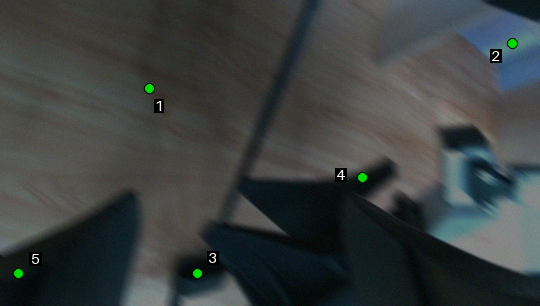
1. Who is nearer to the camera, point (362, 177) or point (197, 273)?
point (362, 177)
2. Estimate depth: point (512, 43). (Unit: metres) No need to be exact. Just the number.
0.93
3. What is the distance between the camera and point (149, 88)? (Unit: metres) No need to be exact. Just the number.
0.39
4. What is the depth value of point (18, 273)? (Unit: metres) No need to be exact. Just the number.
0.07
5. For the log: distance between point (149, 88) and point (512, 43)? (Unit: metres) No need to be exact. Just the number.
0.88
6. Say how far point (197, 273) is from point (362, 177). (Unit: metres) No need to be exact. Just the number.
0.18
